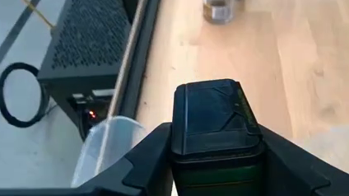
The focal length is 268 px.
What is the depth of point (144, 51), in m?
0.315
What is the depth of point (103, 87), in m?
0.720
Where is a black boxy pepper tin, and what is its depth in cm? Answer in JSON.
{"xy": [216, 142], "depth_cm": 8.4}
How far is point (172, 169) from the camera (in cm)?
8.2
